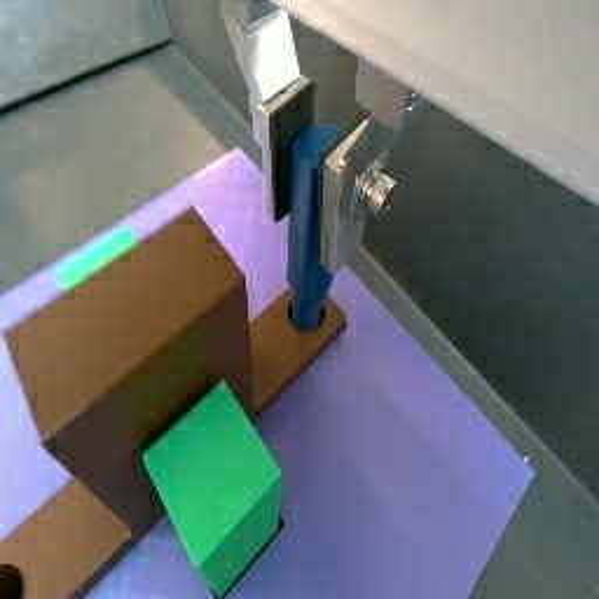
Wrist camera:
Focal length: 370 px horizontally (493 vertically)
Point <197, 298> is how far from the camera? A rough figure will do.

105 mm

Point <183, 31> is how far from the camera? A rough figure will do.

405 mm

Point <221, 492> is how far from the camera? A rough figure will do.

105 mm

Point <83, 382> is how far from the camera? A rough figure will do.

92 mm

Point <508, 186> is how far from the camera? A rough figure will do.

212 mm

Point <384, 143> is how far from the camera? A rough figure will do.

114 mm

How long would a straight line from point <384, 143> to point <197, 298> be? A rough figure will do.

68 mm

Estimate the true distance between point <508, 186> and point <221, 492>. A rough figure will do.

204 mm

